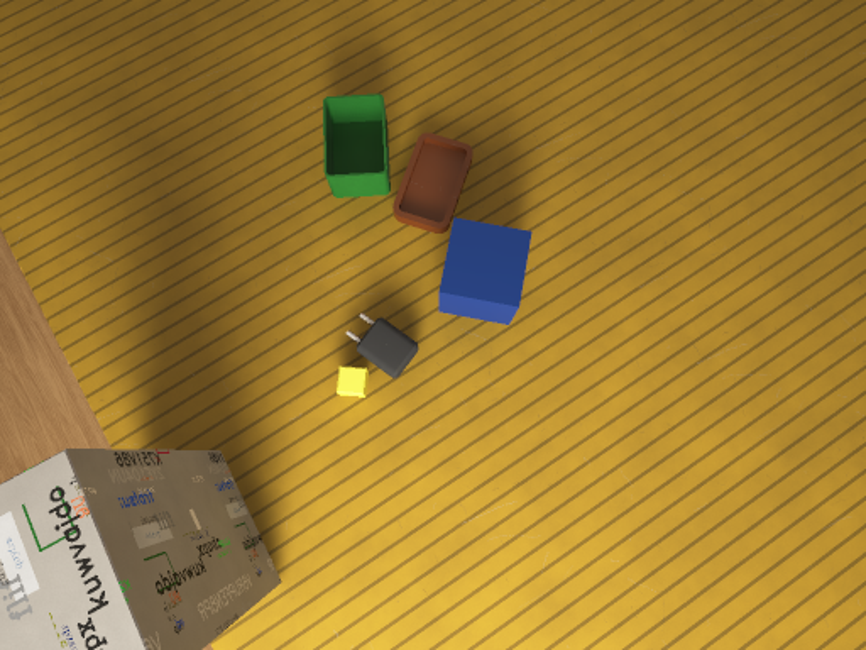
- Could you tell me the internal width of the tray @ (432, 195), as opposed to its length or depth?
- About 4 centimetres
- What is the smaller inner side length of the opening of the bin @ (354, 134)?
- About 5 centimetres
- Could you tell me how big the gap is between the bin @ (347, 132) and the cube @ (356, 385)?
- About 16 centimetres
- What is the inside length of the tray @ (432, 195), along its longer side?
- About 8 centimetres
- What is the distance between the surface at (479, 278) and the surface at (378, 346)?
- About 10 centimetres
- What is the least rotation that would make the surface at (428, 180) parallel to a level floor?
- About 0 deg
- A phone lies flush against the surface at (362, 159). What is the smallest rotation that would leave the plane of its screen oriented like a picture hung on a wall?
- About 90 deg
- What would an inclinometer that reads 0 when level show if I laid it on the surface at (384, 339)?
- About 1 deg
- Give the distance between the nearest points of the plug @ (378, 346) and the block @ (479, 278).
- About 4 centimetres
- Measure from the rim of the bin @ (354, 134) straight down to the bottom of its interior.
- About 4 centimetres
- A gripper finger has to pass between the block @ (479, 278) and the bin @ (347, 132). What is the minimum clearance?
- About 8 centimetres
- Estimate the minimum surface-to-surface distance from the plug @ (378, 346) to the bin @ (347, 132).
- About 12 centimetres
